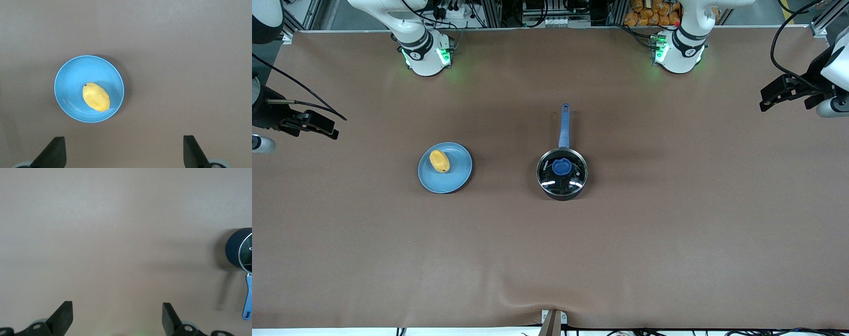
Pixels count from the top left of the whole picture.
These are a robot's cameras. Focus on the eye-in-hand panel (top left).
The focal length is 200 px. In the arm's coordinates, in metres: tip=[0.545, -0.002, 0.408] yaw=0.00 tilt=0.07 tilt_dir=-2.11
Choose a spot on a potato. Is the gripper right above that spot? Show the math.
Potato: at (96, 97)
Spot straight below the gripper: (137, 61)
Offset right in the image ≈ -0.110 m
Offset up in the image ≈ -0.085 m
Image right, in the arm's axes = (cos(yaw), sin(yaw)) = (cos(0.00), sin(0.00)) = (1.000, 0.000)
Image up, in the arm's axes = (-sin(yaw), cos(yaw)) = (0.000, 1.000)
Move = offset right × image right + offset up × image up = -0.110 × (1.000, 0.000) + (-0.085) × (0.000, 1.000) = (-0.110, -0.085) m
New position = tip + move = (0.545, -0.002) + (-0.110, -0.085) = (0.435, -0.087) m
Length of the move = √((-0.110)² + (-0.085)²) = 0.139 m
Lined up (within 0.02 m)? 0.139 ≥ 0.02, so no
